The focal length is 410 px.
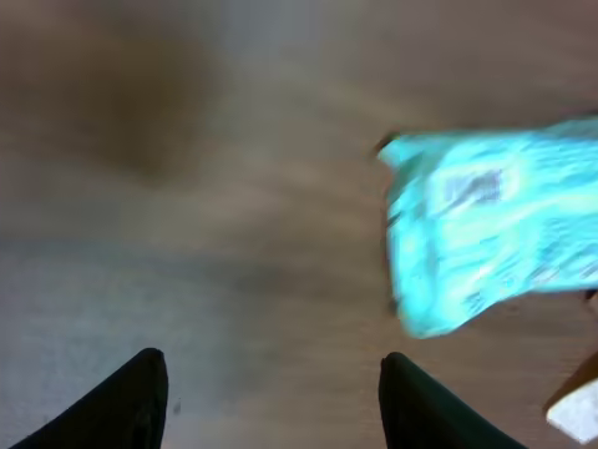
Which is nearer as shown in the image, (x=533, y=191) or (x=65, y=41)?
(x=65, y=41)

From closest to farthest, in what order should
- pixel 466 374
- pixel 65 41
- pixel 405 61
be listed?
1. pixel 65 41
2. pixel 405 61
3. pixel 466 374

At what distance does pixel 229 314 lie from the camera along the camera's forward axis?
0.525 ft

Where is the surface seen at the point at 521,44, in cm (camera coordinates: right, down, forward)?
(8.5, -6.9, 15.8)

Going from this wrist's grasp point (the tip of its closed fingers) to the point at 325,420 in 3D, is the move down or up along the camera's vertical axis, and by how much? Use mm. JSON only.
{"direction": "down", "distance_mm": 59}

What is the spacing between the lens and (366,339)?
0.604 feet

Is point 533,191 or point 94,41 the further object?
point 533,191

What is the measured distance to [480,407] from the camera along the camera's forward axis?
0.22 m

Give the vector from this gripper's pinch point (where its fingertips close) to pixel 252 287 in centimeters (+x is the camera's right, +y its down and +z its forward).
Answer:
(-1.3, -1.0, 6.4)

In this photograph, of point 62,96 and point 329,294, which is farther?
point 329,294

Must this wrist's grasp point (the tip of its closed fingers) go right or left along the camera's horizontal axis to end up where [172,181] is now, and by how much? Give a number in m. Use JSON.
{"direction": "left", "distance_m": 0.038}

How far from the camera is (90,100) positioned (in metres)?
0.12

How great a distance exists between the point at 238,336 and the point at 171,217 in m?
0.06

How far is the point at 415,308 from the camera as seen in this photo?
170 mm

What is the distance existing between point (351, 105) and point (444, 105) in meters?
0.04

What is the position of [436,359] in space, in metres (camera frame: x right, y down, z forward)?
(0.067, 0.066, 0.201)

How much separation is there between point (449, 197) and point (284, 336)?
0.09 m

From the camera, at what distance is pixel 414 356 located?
19.6 centimetres

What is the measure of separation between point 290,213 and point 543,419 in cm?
20.6

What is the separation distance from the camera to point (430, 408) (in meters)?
0.07

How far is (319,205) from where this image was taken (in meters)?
0.16

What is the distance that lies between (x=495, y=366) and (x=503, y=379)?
0.042 ft

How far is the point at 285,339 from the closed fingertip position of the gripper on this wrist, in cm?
7.8

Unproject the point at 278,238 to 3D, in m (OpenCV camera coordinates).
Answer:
(-0.008, 0.005, 0.155)

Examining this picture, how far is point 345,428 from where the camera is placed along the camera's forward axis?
198mm

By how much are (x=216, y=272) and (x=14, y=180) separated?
73 millimetres

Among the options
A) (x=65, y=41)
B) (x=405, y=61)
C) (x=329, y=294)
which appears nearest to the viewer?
(x=65, y=41)
